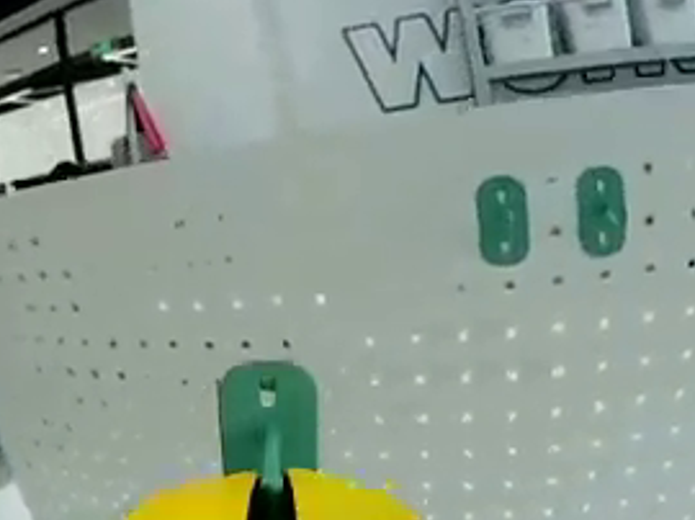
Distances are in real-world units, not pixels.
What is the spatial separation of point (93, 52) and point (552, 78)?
2.999m

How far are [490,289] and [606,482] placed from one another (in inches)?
6.00

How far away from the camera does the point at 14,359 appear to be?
0.385m

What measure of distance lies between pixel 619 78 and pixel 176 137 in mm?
2229

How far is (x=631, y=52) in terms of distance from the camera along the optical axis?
1811 millimetres

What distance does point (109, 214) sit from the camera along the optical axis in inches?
12.59

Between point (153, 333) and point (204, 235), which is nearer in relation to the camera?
point (204, 235)

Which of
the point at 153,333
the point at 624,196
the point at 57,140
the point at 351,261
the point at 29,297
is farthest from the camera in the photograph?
the point at 57,140

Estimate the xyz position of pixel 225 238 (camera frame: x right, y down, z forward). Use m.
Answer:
(-0.069, -0.012, 0.305)

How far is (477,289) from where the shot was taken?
0.915ft

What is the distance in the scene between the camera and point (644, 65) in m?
2.234

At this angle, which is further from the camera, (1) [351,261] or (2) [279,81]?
(2) [279,81]

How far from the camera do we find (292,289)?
0.304 meters

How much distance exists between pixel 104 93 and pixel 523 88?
2770mm

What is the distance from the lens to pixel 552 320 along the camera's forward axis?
27.4cm

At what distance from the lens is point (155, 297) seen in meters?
0.328

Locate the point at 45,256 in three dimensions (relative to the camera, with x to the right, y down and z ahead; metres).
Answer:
(-0.213, 0.000, 0.343)

